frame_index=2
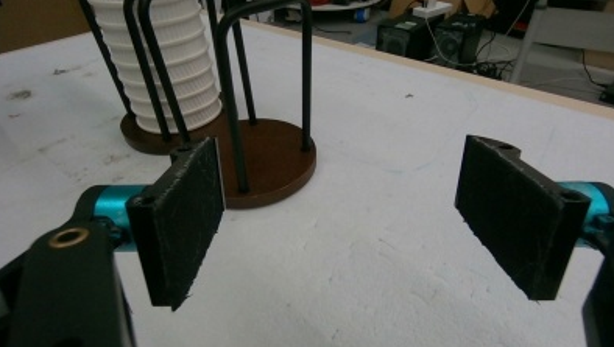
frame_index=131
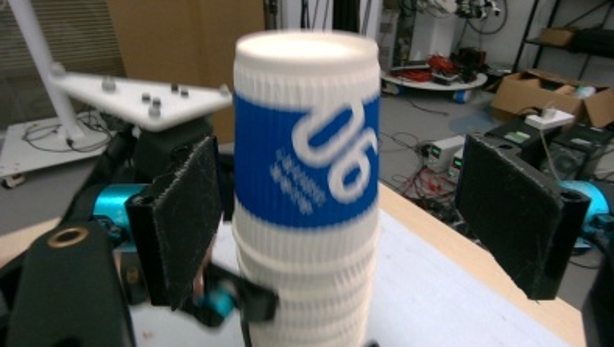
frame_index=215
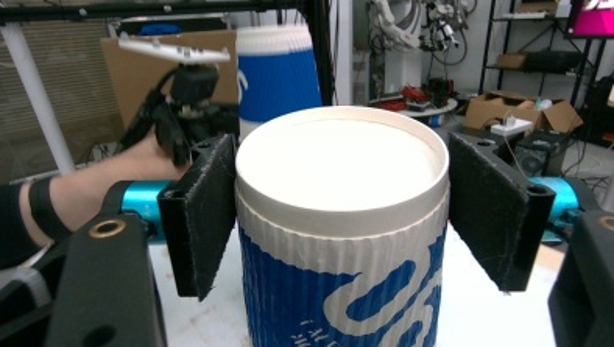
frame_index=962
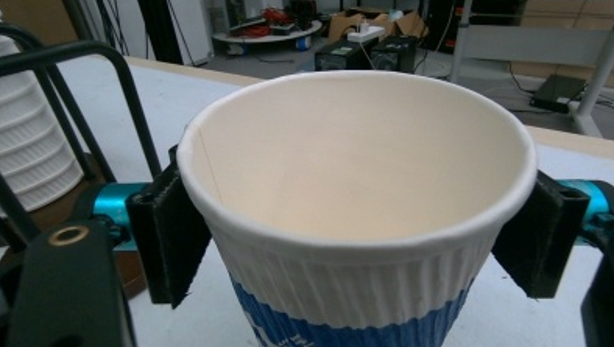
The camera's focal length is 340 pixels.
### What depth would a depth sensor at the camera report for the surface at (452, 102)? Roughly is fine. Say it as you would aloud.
nine centimetres

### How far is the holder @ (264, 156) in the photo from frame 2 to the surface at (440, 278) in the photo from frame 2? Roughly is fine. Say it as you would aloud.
fifteen centimetres

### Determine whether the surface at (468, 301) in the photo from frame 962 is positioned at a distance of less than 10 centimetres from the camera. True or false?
false

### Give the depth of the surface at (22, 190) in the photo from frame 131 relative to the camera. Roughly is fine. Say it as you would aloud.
one hundred sixty-four centimetres

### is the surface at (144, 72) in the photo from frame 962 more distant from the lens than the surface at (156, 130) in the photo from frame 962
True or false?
true

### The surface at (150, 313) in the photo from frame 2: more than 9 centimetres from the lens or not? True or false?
true

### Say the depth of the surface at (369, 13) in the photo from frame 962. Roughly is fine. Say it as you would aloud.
two hundred sixty-five centimetres

